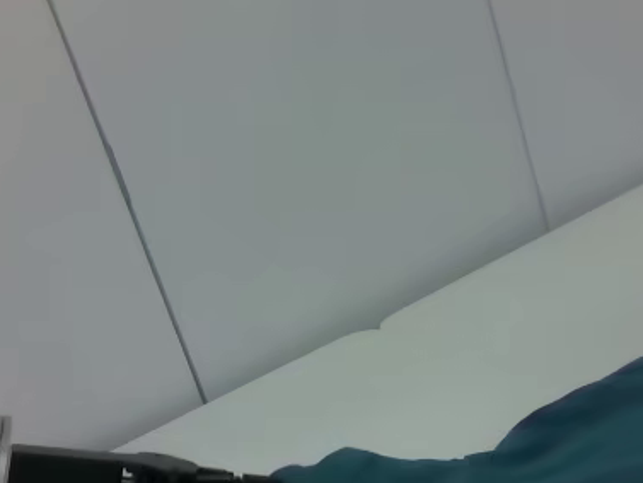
### What's the depth to the point at 0,176?
Depth: 0.80 m.

### What's the depth to the grey panelled wall at pixel 309,106?
Depth: 0.91 m.

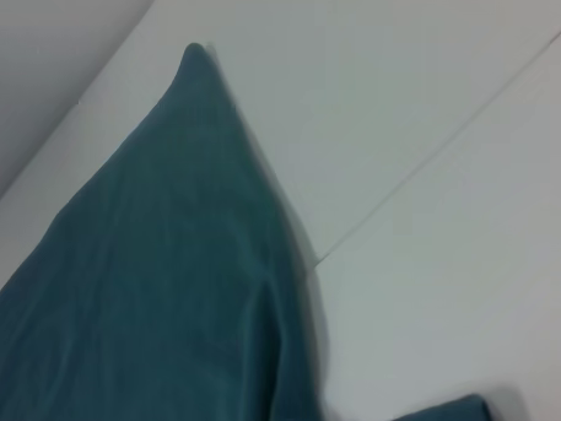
### What's the depth to the white table at pixel 457,193?
Depth: 0.31 m.

### What's the depth to the dark teal-blue shirt at pixel 150,352?
Depth: 0.43 m.

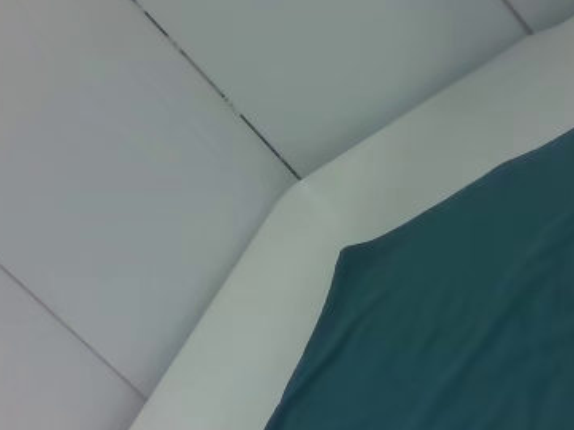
### What's the depth to the shirt at pixel 539,416?
Depth: 0.48 m.

### What's the depth to the point at 372,421?
Depth: 0.61 m.

